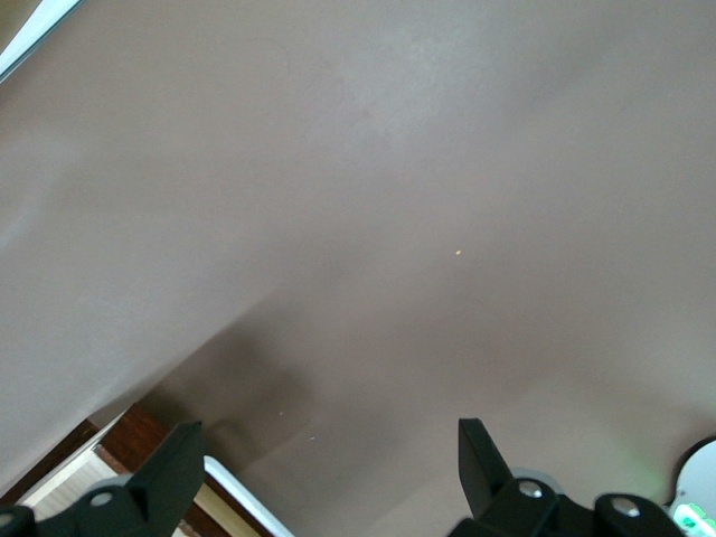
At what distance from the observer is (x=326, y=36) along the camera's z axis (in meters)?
0.484

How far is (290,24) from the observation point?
47.9cm

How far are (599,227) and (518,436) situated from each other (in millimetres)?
303

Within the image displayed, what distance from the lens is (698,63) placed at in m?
0.507

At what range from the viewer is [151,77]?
0.483 meters

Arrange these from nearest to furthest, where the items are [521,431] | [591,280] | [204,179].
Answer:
[204,179] → [591,280] → [521,431]

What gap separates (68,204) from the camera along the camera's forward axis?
1.663ft

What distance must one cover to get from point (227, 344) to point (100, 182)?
244 mm

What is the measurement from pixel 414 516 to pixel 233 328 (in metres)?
0.377

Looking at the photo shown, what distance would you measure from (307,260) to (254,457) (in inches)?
11.17

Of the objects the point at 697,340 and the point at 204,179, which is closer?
the point at 204,179

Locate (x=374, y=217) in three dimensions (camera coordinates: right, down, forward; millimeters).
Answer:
(16, -64, 529)

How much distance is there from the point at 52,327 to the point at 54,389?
8.6 centimetres

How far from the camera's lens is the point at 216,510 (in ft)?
1.418

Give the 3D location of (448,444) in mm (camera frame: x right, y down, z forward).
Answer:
(121, 242, 598)

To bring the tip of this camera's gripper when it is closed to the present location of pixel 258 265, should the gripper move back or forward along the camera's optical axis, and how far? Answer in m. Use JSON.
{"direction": "forward", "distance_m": 0.371}

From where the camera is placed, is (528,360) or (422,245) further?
(528,360)

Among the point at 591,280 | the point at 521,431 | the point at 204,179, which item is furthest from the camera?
the point at 521,431

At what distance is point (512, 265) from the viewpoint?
54.9 centimetres

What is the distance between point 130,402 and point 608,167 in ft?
2.222

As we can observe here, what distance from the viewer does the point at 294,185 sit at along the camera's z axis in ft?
1.695

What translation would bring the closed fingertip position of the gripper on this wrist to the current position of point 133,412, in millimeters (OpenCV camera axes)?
(-220, 84, 272)

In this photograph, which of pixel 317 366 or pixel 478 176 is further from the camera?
pixel 317 366

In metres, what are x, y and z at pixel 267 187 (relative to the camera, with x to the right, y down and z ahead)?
(-0.111, -0.099, 0.516)

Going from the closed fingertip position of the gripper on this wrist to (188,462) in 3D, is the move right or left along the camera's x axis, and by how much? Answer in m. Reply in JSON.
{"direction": "left", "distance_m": 0.043}

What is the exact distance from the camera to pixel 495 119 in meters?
0.512

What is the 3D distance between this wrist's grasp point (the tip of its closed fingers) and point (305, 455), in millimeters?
475
